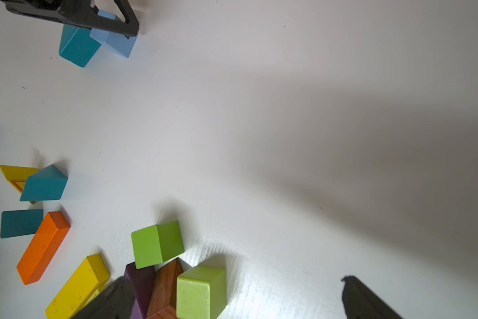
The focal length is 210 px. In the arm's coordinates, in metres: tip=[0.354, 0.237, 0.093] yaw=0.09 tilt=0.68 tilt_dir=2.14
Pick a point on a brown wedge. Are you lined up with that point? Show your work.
Brown wedge: at (165, 295)
Spot straight below the gripper: (267, 250)
Gap right in the picture ≈ -0.082 m
Gap up in the picture ≈ -0.037 m
Picture right, in the arm's axes = (cos(yaw), sin(yaw)) = (cos(0.09), sin(0.09)) = (0.996, 0.090)
Picture up, in the arm's axes = (-sin(yaw), cos(yaw)) = (-0.090, 0.996)
Move = gap right × picture right + gap up × picture up = -0.082 × (0.996, 0.090) + (-0.037) × (-0.090, 0.996) = (-0.078, -0.044) m
New position = tip + move = (0.354, 0.237) + (-0.078, -0.044) = (0.276, 0.193) m
Length of the move = √((-0.078)² + (-0.044)²) = 0.090 m
Lined up (within 0.02 m)? 0.090 ≥ 0.02, so no
